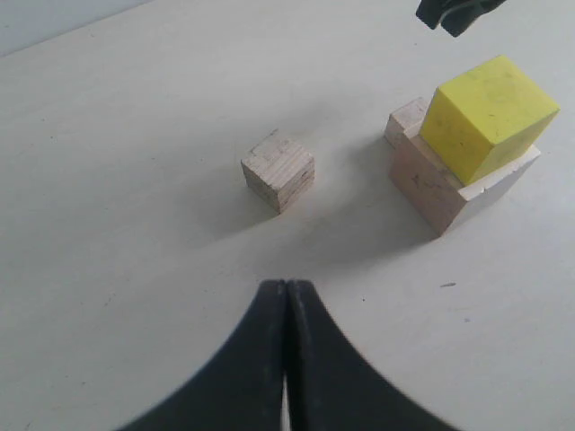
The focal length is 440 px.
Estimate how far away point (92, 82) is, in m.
0.523
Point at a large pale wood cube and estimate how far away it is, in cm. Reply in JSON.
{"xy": [446, 202], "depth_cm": 37.4}
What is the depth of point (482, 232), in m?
0.415
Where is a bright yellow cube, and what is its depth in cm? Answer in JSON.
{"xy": [488, 114], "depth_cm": 30.8}
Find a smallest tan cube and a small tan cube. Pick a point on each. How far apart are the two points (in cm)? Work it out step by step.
Smallest tan cube: at (278, 165), depth ~ 40.3 cm
Small tan cube: at (410, 114), depth ~ 43.5 cm
Difference across the image ~ 13.8 cm
Depth difference = 43.5 - 40.3 = 3.2 cm
Distance = sqrt(difference across the image**2 + depth difference**2) = sqrt(13.8**2 + 3.2**2) = 14.2 cm
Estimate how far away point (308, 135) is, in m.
0.473
